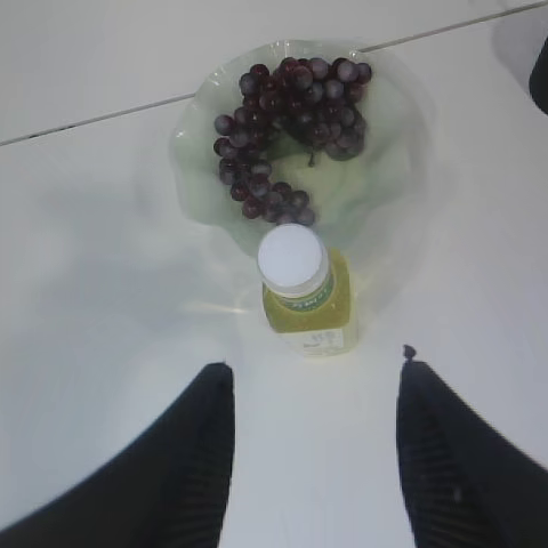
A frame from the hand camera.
First claim: the dark grape seen at [251, 206] is closer to the camera than the bottle seen at [307, 291]. Second claim: the bottle seen at [307, 291] is closer to the camera than the dark grape seen at [251, 206]. Which should be accepted, the second claim or the first claim? The second claim
In a camera frame with z pointing forward, is the z-offset from the bottle seen at [307, 291] to the dark grape seen at [251, 206] negative or positive? Positive
